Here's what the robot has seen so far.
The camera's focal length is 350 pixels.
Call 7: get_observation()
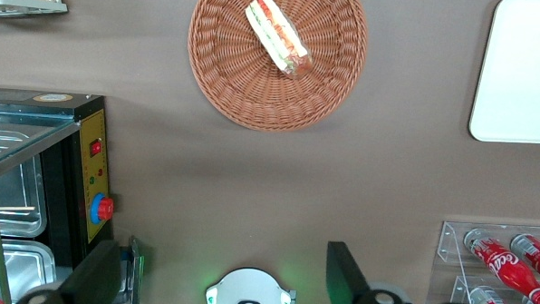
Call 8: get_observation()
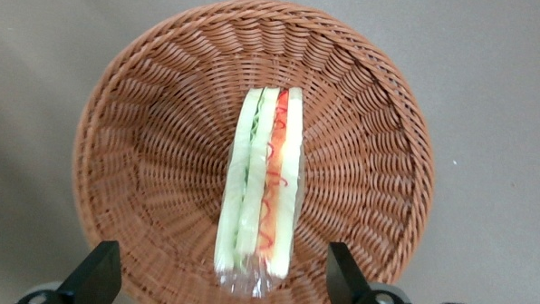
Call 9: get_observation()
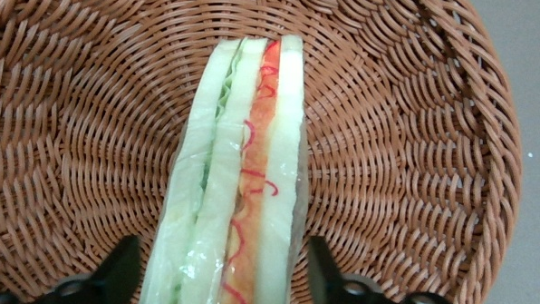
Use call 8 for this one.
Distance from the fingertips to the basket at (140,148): 7.6 inches.
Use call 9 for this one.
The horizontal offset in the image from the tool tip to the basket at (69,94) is 3.9 inches to the left.
